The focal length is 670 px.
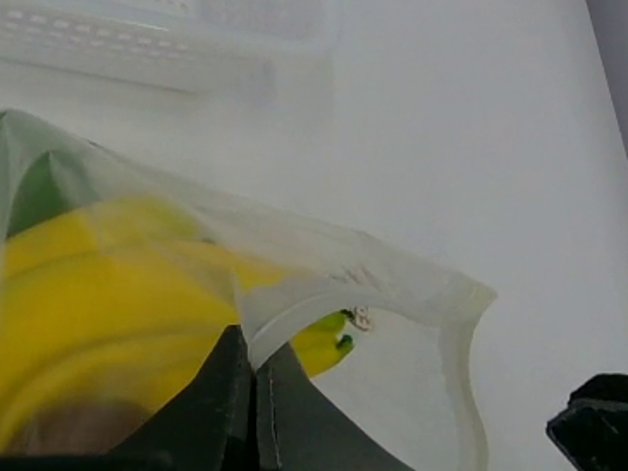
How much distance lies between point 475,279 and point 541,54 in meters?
0.279

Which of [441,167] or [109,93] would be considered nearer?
[109,93]

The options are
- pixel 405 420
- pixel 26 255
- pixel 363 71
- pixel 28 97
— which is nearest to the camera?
pixel 26 255

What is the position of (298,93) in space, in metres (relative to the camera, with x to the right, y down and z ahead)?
(-0.012, -0.101, 0.482)

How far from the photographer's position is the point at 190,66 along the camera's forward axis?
0.375 metres

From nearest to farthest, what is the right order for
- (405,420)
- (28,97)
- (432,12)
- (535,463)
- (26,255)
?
(26,255)
(28,97)
(405,420)
(535,463)
(432,12)

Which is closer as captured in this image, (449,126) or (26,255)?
(26,255)

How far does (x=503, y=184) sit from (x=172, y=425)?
1.689 ft

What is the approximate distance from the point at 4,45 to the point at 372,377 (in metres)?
0.289

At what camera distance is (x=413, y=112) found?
21.29 inches

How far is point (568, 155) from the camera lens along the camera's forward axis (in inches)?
24.93

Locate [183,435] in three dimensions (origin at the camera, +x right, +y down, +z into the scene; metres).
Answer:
(-0.017, 0.026, 0.084)

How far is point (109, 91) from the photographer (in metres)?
0.399

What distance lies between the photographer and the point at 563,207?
60.2 cm

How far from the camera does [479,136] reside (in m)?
0.573

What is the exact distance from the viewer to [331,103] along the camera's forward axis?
19.50 inches

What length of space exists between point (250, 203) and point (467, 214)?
0.623ft

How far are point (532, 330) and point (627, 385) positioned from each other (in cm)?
34.6

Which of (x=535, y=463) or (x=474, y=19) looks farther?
(x=474, y=19)

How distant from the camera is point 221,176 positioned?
421 mm

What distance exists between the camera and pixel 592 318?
0.569 m

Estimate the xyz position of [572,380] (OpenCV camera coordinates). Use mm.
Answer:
(196, 111, 528)

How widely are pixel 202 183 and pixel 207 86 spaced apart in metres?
0.060
